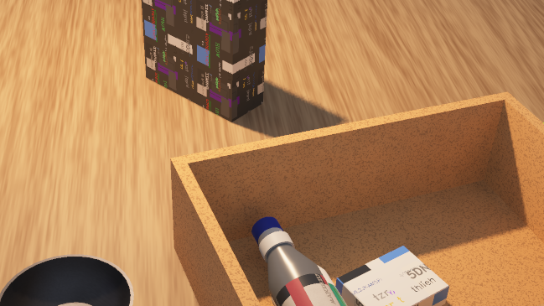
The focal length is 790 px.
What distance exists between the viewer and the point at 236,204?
829 mm

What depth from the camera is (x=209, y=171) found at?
78.9 centimetres

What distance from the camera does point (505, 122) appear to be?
2.950 ft

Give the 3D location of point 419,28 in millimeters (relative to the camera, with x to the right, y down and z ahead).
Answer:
(239, -201, 1282)

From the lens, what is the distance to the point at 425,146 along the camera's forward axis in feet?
2.913

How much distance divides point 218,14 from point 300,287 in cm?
42.6

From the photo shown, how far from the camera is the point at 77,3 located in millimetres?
1294

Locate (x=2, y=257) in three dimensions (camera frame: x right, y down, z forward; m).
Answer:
(-0.278, 0.108, 0.827)

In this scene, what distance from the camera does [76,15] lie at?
126.2 cm

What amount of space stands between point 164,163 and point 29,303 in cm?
26.5

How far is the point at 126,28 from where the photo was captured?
48.68 inches

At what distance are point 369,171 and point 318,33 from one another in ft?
1.420

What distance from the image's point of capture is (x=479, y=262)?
846mm
